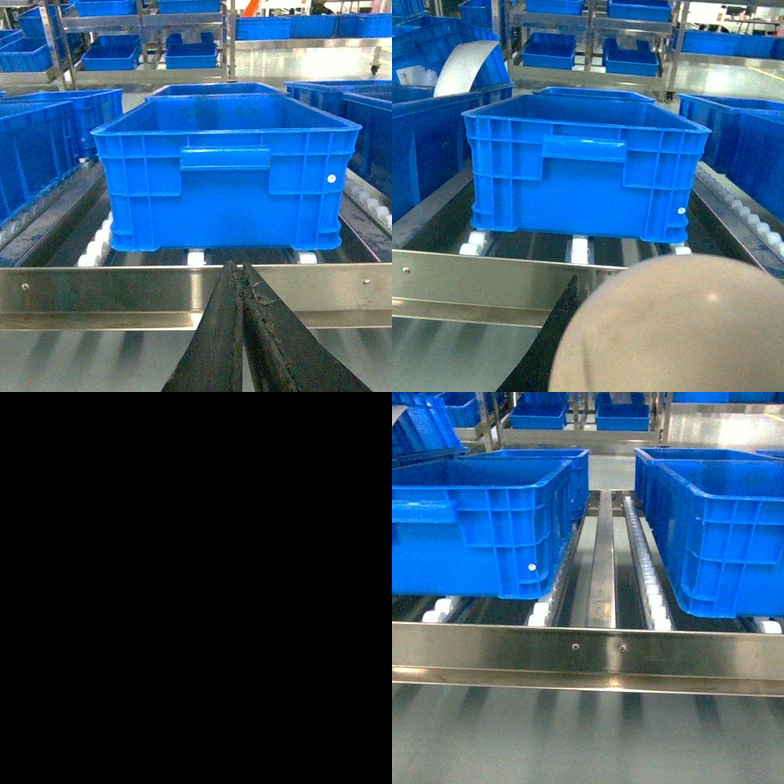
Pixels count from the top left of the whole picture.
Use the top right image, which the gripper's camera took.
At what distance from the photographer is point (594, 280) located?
385 mm

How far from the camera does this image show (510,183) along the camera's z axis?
42.5 cm

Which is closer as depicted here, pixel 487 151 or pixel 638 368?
pixel 638 368

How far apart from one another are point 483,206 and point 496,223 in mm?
29

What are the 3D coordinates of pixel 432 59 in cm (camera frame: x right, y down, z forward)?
(-36.9, -32.3, 76.9)

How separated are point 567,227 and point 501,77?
2.506ft

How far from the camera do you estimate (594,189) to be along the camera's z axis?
436 mm

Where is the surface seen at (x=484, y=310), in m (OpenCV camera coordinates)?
(-0.129, 0.143, 0.402)

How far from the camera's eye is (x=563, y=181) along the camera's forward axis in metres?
0.432

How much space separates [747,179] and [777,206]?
0.431 feet

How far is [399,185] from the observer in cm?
44.3

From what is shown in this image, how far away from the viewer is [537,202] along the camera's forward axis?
44.4 cm

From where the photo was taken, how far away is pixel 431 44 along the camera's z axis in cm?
75.6

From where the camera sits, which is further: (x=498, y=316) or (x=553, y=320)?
(x=498, y=316)

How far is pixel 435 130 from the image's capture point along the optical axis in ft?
1.756

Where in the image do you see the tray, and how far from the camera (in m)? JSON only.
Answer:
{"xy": [584, 192], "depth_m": 0.438}

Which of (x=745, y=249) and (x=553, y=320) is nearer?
(x=553, y=320)

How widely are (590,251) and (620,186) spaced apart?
10.1 centimetres
